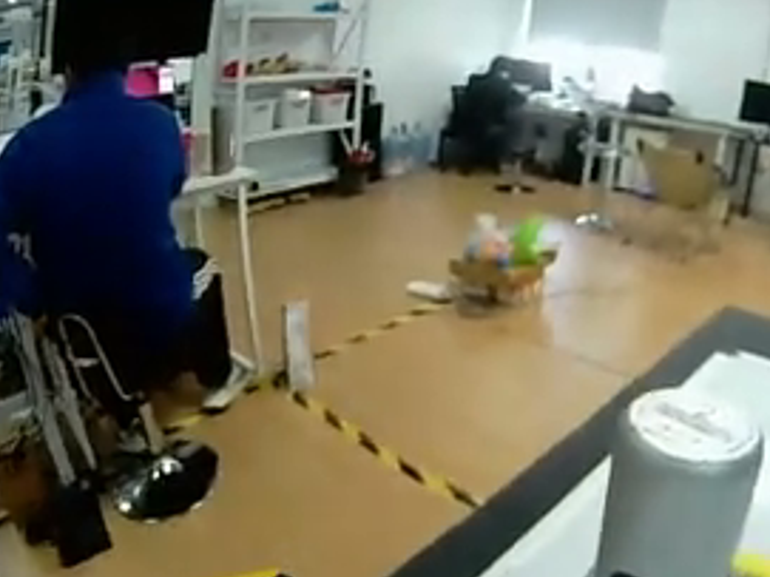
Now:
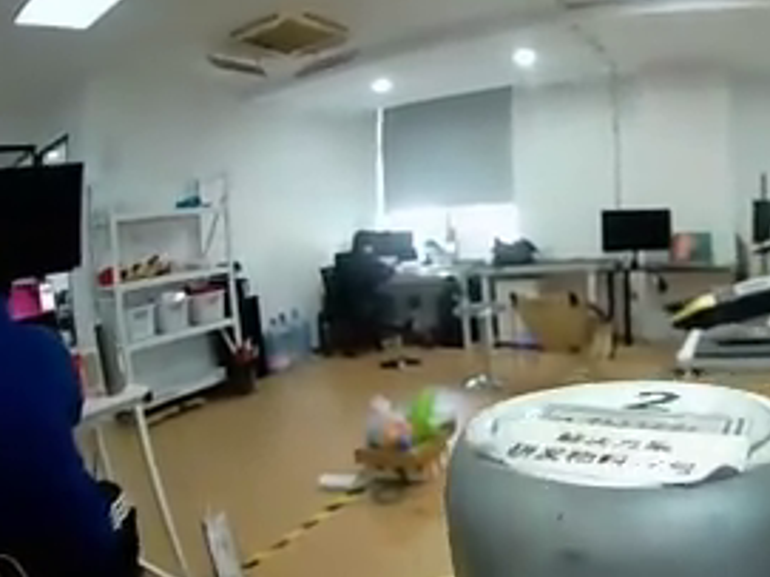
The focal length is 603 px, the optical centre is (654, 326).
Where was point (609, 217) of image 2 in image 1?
[752, 87]
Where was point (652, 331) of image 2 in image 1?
[769, 206]
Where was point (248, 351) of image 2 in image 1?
[364, 154]
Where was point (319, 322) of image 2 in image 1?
[441, 137]
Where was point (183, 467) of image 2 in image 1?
[276, 256]
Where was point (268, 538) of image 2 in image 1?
[346, 332]
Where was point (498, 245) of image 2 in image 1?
[636, 93]
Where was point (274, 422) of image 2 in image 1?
[376, 224]
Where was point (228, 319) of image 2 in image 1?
[349, 122]
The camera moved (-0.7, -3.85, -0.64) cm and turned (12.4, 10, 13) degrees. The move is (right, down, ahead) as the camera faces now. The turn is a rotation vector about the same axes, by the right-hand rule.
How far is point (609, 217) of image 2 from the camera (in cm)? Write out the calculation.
Match in image 1: (752, 87)
Lens distortion: too large to triangulate
Depth by eye ≈ 480.2 cm
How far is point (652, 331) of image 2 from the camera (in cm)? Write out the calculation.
Match in image 1: (769, 206)
Lens distortion: small
Without the rotation = (769, 206) rotated by (-12.4, -10, -13) degrees = (647, 328)
Shift in x = 647 - 652 = -5 px, too small to triangulate
Depth by eye ≈ 512.1 cm
